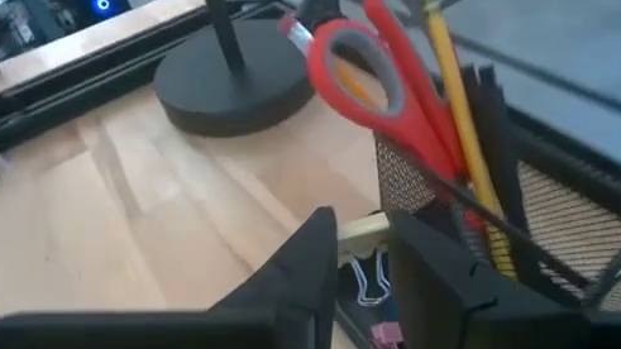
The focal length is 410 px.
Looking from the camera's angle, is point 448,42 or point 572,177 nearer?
point 448,42

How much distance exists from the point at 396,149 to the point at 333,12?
30.3 centimetres

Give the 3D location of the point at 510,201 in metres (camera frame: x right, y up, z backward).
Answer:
(0.088, -0.012, -0.178)

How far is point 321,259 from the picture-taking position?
0.07m

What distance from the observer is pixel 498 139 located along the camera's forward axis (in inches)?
6.87

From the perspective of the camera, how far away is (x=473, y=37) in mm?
1894

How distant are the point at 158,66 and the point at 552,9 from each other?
7.135 feet

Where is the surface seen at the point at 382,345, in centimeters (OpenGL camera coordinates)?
(3.7, -8.7, -20.8)

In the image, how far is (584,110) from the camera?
4.814 feet

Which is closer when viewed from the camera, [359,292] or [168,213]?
[359,292]

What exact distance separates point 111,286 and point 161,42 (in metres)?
0.30

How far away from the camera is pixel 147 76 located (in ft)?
1.39

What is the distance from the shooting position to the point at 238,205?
11.57 inches

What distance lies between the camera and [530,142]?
271 millimetres

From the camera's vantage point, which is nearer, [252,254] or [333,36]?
[333,36]

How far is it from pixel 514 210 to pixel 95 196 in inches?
11.57

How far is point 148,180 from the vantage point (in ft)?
1.07

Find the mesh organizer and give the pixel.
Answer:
[581, 234]
